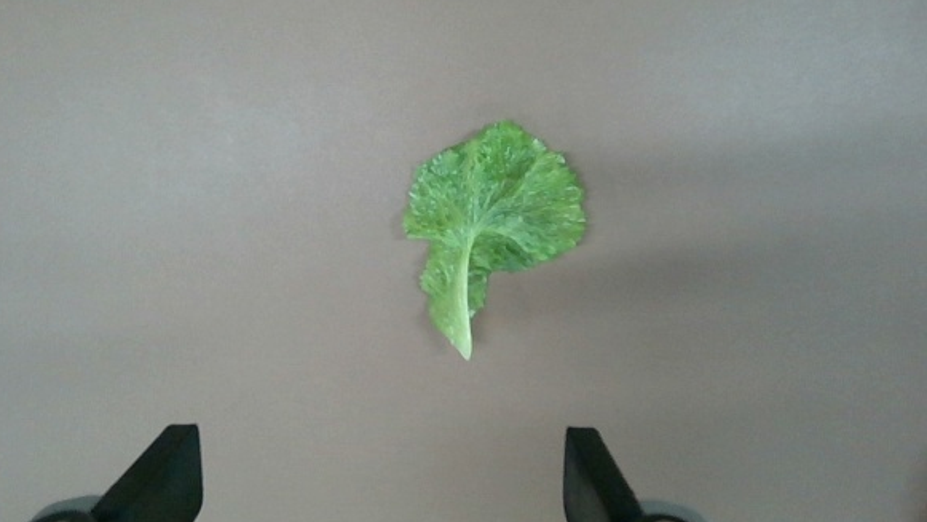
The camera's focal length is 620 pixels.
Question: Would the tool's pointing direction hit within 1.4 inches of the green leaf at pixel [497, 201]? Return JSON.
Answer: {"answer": false}

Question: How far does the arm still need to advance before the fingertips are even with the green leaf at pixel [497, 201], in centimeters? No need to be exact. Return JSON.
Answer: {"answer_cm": 29}

